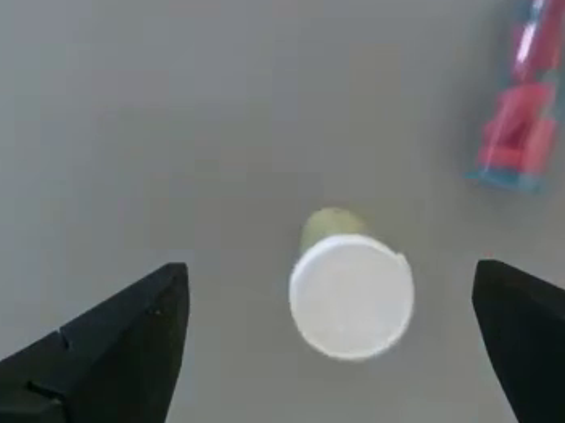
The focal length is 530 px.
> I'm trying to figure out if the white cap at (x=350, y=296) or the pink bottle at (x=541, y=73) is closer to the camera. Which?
white cap
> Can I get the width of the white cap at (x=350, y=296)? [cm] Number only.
2
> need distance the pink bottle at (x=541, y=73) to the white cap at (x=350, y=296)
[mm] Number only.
86
